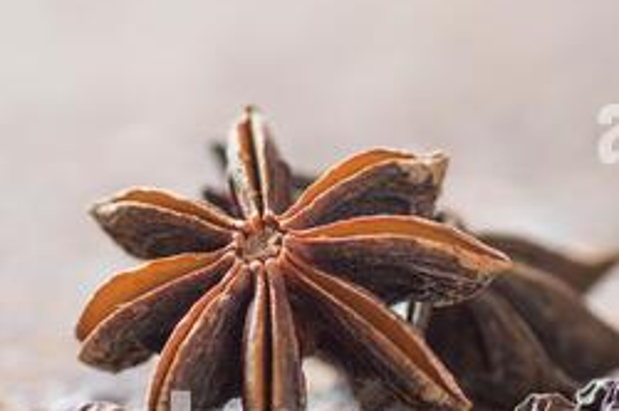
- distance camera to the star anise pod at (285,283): 16.5 centimeters.
